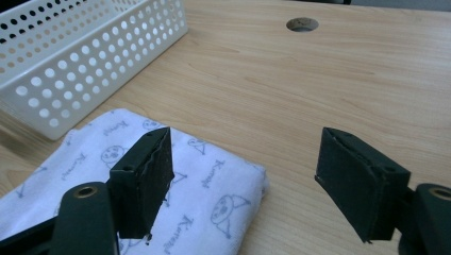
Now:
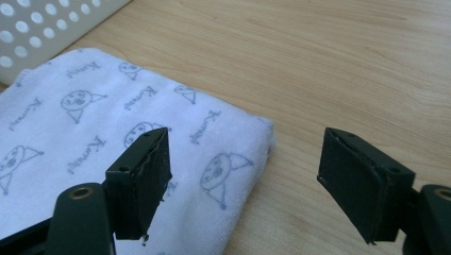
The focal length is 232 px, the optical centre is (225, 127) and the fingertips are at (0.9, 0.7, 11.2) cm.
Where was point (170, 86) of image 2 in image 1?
[184, 139]
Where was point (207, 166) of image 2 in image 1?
[215, 205]
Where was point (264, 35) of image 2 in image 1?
[258, 91]
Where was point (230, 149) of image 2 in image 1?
[232, 191]
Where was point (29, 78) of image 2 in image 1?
[76, 137]
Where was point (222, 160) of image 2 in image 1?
[227, 201]
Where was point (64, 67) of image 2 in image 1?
[101, 127]
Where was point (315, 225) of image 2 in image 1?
[303, 251]
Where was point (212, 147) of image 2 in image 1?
[219, 190]
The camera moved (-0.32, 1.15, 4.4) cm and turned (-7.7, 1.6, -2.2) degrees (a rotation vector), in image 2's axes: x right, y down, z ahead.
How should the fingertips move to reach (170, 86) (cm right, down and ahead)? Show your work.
In image 1: (184, 139)
Lens distortion: small
Corrected for the turn = (184, 139) rotated by (7.7, -1.6, 2.2) degrees = (177, 106)
Shift in y = 106 - 86 = 20 px
Pixels from centre = 106 - 127 = -21 px
Depth = (focal length × move down - pixels from centre × move ahead) / shift = (232 × 1.15 - (-21) × 4.4) / 20 = (266.8 - (-92.4)) / 20 = 359.2 / 20 = 18.0 cm
Right of the camera = (x - centre x) × depth / focal length = (170 - 225) × 18.0 / 232 = -4.3 cm
Down from the camera = (y - centre y) × depth / focal length = (86 - 127) × 18.0 / 232 = -3.2 cm
Offset = (right, down, depth) - fingertips = (-4.3, -3.2, 18.0) - (0.9, 0.7, 11.2) = (-5.2, -3.9, 6.8) cm
Would closing now pinch that exact spot? no
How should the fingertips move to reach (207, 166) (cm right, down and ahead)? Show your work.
In image 1: (215, 205)
Lens distortion: small
Corrected for the turn = (215, 205) rotated by (7.7, -1.6, 2.2) degrees = (207, 171)
Shift in y = 171 - 166 = 5 px, too small to triangulate
Estimated depth ≈ 12.1 cm
Right of the camera = (x - centre x) × depth / focal length = (207 - 225) × 12.1 / 232 = -0.9 cm
Down from the camera = (y - centre y) × depth / focal length = (166 - 127) × 12.1 / 232 = 2.0 cm
Offset = (right, down, depth) - fingertips = (-0.9, 2.0, 12.1) - (0.9, 0.7, 11.2) = (-1.8, 1.3, 0.9) cm
Would closing now pinch that exact spot? maybe
